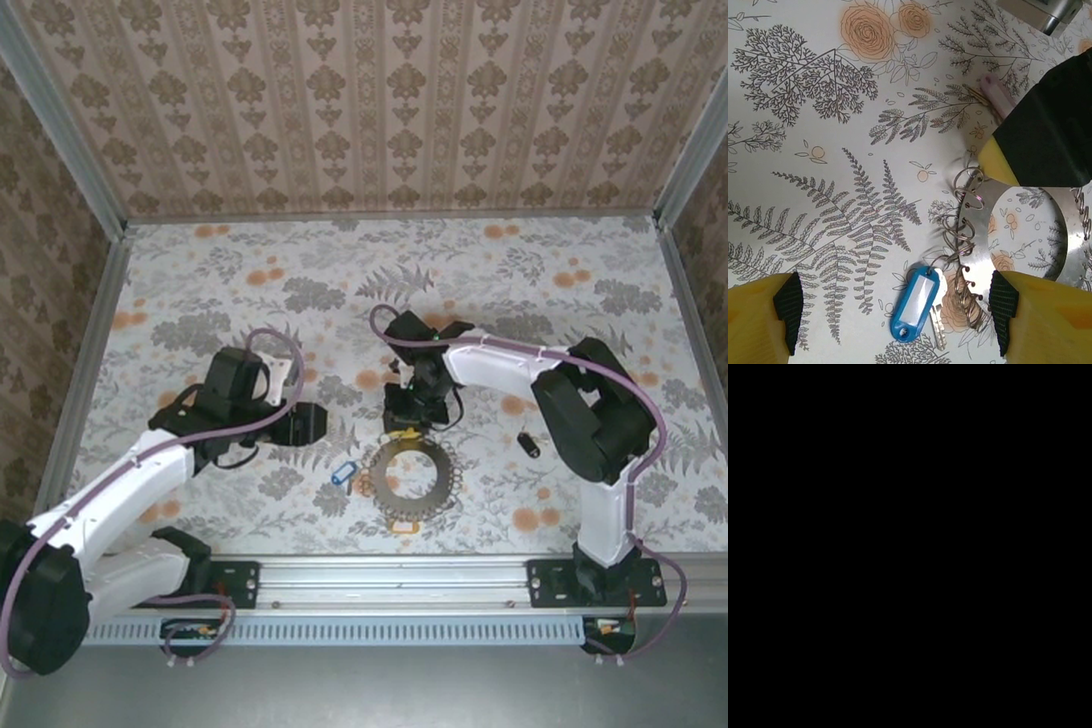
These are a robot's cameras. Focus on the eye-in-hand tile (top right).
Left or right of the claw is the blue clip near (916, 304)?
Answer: Right, judging by the image.
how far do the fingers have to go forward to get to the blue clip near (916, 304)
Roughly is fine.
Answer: Approximately 7 centimeters.
